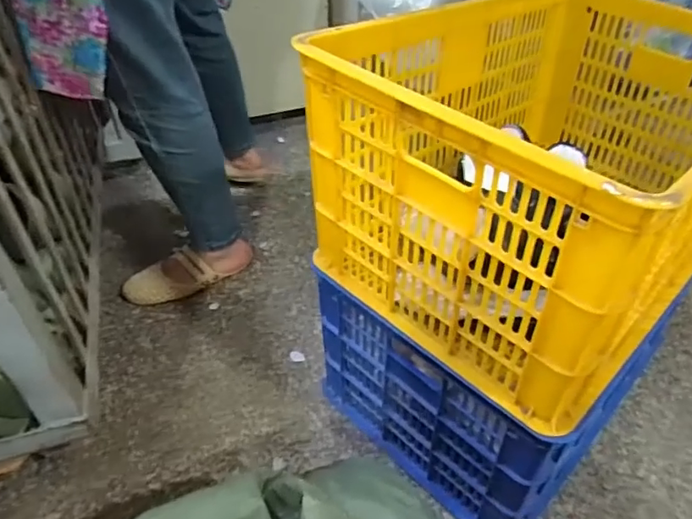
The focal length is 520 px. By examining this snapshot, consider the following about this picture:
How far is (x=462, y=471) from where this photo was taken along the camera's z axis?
692 mm

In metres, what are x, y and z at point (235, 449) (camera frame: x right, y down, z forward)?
(-0.168, 0.300, 0.857)

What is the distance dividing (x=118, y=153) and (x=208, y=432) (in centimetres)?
83.9

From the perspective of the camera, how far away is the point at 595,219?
0.365m

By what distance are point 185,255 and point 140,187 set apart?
1.485 ft

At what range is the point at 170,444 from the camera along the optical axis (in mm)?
871

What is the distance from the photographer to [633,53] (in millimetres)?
828

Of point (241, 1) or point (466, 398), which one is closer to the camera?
point (466, 398)

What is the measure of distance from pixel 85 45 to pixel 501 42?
0.590 metres

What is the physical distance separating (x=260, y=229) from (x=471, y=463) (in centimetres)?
80.4

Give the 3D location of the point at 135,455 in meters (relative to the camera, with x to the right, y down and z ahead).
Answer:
(-0.313, 0.299, 0.857)

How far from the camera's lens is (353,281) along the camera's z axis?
69.5 cm

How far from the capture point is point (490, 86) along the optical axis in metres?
0.831

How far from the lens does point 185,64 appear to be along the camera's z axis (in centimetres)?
88.9

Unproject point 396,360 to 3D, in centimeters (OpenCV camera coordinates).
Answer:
(7.0, 13.4, 69.0)

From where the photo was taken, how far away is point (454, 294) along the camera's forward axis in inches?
21.33

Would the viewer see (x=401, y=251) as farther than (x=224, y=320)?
No

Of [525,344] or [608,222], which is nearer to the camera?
[608,222]

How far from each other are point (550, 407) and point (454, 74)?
48.7 centimetres

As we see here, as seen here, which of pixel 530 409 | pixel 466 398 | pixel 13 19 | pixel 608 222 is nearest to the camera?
pixel 608 222

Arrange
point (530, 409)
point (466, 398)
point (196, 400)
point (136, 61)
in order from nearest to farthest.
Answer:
point (530, 409)
point (466, 398)
point (136, 61)
point (196, 400)

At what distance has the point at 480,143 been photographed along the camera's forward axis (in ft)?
1.383

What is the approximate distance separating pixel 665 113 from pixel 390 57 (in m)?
0.526
